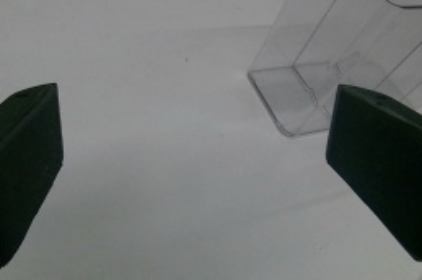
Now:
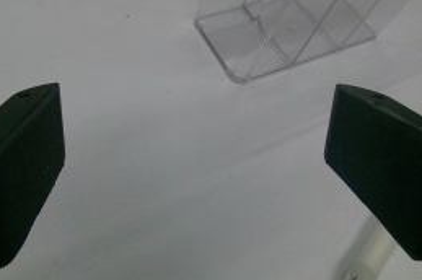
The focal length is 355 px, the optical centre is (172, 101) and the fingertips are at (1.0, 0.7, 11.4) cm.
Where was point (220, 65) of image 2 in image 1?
[271, 118]
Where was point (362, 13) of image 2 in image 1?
[405, 91]
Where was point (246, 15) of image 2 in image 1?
[296, 75]
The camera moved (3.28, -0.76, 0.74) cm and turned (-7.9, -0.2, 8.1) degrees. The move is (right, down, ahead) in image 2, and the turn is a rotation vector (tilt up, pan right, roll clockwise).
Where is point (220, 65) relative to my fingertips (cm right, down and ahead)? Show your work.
Match in image 1: (271, 118)
Lens distortion: small
Without the rotation = (271, 118) rotated by (7.9, 0.2, -8.1) degrees = (271, 55)
Disparity in x = 271 − 220 = 51 px
Pixels from centre = 271 − 172 = 99 px
Depth = (focal length × move right − pixels from centre × move ahead) ÷ disparity = (355 × 3.28 − 99 × 0.74) ÷ 51 = (1164.4 − 73.26) ÷ 51 = 1091.14 ÷ 51 = 21.4 cm
Right of the camera = (x − centre x) × depth ÷ focal length = (220 − 172) × 21.4 ÷ 355 = 2.9 cm
Down from the camera = (y − centre y) × depth ÷ focal length = (65 − 101) × 21.4 ÷ 355 = -2.2 cm
Offset = (right, down, depth) − fingertips = (2.9, -2.2, 21.4) − (1.0, 0.7, 11.4) = (1.9, -2.9, 10.0) cm
If I closed now, would that point be between the fingertips? no
